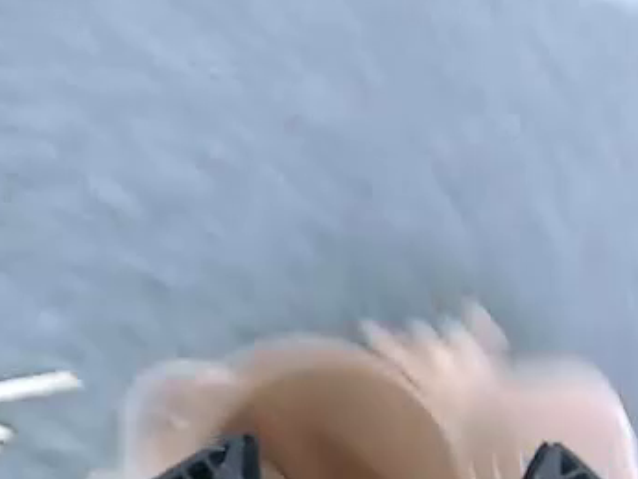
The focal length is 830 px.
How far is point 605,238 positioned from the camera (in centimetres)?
48.7

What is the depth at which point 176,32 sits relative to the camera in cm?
44.4

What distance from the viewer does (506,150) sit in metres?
0.49

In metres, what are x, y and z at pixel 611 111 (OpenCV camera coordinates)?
(0.184, -0.080, 0.531)

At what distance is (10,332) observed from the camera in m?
0.35

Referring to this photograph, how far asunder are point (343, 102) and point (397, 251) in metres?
0.09

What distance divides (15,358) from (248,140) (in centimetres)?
15.9

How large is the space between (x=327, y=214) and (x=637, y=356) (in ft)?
0.63

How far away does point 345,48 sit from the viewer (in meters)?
0.48

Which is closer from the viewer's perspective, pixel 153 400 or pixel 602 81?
pixel 153 400

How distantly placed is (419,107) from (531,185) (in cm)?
7.9

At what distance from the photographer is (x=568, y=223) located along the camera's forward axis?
1.580 feet

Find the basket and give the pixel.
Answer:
(563, 413)

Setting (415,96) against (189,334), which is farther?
(415,96)

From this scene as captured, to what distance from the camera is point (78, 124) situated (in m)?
0.40

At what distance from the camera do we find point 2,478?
326 mm

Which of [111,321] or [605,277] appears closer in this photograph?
[111,321]

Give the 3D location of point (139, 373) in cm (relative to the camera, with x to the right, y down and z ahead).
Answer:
(-7.9, 5.8, 36.1)
